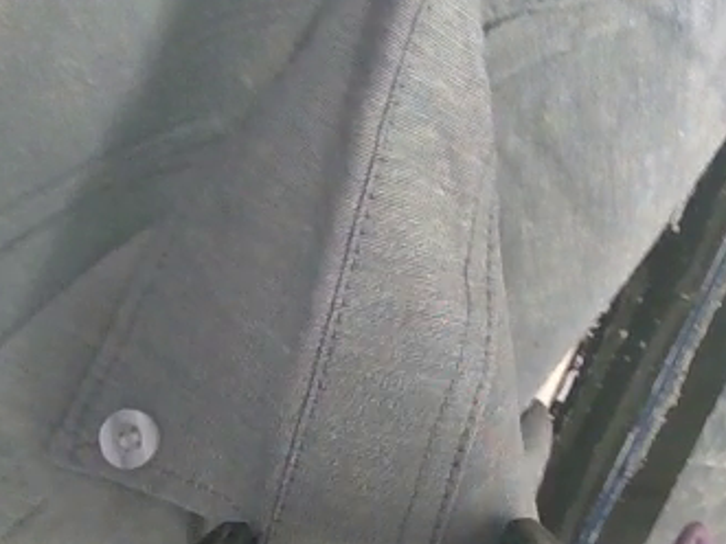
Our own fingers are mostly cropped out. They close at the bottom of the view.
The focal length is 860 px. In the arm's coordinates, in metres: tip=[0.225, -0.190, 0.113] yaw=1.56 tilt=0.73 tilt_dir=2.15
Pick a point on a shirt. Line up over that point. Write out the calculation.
Shirt: pixel (42, 191)
Going straight down, the gripper lands at: (378, 539)
Offset right in the image ≈ -0.030 m
Offset up in the image ≈ 0.053 m
Image right, in the arm's axes = (cos(yaw), sin(yaw)) = (cos(1.56), sin(1.56)) = (0.011, 1.000)
Image up, in the arm's axes = (-sin(yaw), cos(yaw)) = (-1.000, 0.011)
Move = offset right × image right + offset up × image up = -0.030 × (0.011, 1.000) + 0.053 × (-1.000, 0.011) = (-0.053, -0.029) m
New position = tip + move = (0.225, -0.190) + (-0.053, -0.029) = (0.172, -0.219) m
Distance to move = √((-0.053)² + (-0.029)²) = 0.060 m
Lined up already (within 0.02 m)? 0.060 ≥ 0.02, so no
